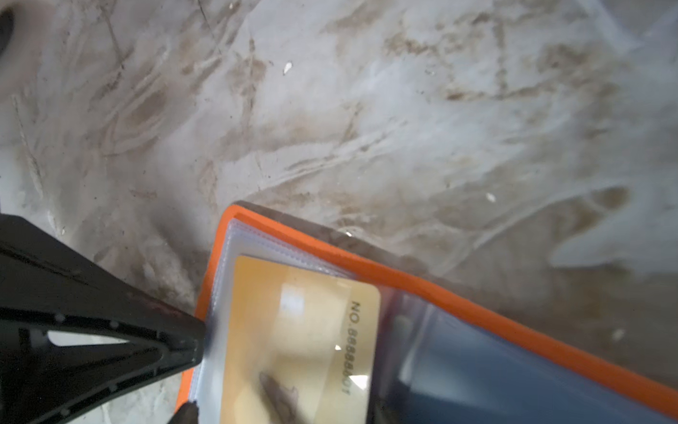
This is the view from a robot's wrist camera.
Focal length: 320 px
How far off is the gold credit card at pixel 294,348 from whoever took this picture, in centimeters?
9.6cm
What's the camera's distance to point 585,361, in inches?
3.3in
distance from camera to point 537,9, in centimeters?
9.4cm
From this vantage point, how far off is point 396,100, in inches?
4.1in
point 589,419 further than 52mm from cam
yes
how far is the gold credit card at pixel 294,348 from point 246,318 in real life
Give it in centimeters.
2.0cm
